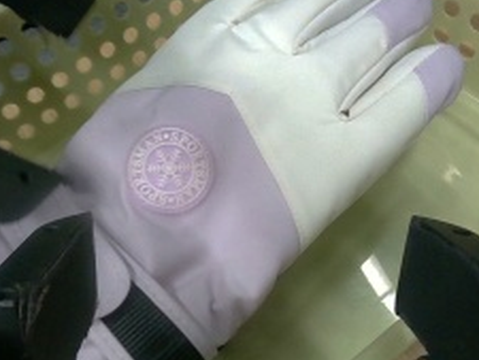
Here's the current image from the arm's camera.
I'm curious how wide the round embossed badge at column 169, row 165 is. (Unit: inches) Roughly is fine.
1 in
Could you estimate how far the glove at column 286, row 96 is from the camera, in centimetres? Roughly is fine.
16 cm
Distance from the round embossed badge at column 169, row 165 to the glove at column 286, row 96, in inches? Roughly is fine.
2 in
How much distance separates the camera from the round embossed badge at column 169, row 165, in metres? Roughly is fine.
0.16 m
